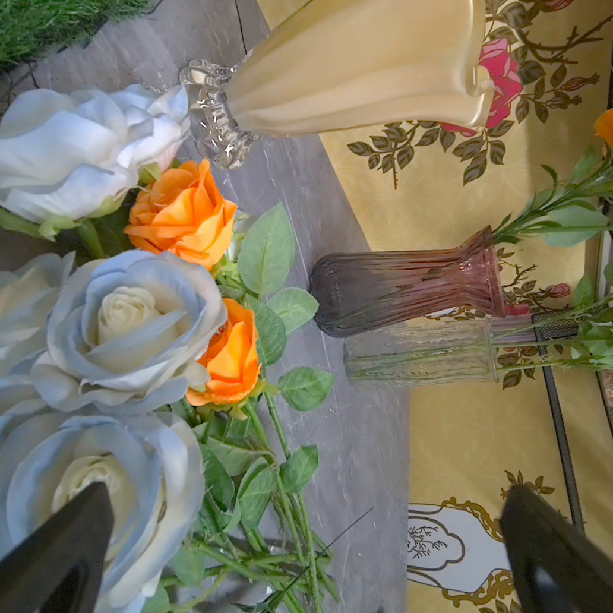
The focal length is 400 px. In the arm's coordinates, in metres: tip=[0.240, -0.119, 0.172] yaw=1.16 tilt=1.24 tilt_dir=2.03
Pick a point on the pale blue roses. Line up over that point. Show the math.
Pale blue roses: pixel (123, 316)
Going straight down, the gripper lands at: (41, 480)
Offset right in the picture ≈ 0.013 m
Offset up in the picture ≈ 0.058 m
Picture right, in the arm's axes = (cos(yaw), sin(yaw)) = (cos(1.16), sin(1.16)) = (0.399, 0.917)
Picture up, in the arm's axes = (-sin(yaw), cos(yaw)) = (-0.917, 0.399)
Move = offset right × picture right + offset up × picture up = 0.013 × (0.399, 0.917) + 0.058 × (-0.917, 0.399) = (-0.048, 0.035) m
Target = tip + move = (0.240, -0.119) + (-0.048, 0.035) = (0.192, -0.084) m
Length of the move = √((-0.048)² + 0.035²) = 0.059 m
Lined up to begin with (within 0.02 m)? 0.059 ≥ 0.02, so no
